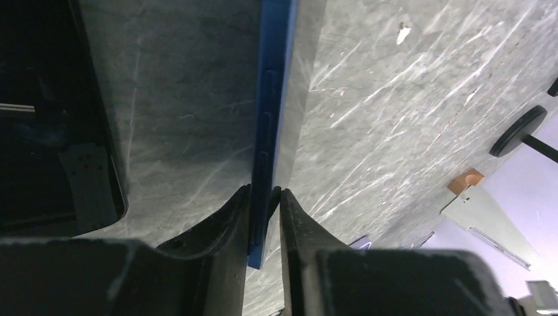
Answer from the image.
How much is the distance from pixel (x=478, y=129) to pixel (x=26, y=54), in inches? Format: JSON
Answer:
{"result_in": 18.2}
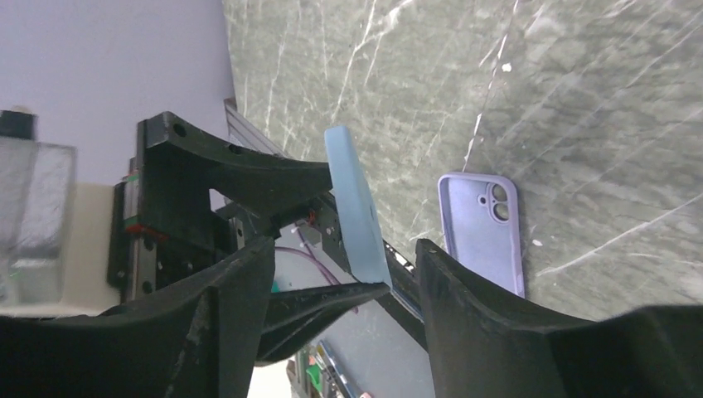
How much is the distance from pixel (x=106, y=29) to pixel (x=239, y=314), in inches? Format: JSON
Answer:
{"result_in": 24.8}
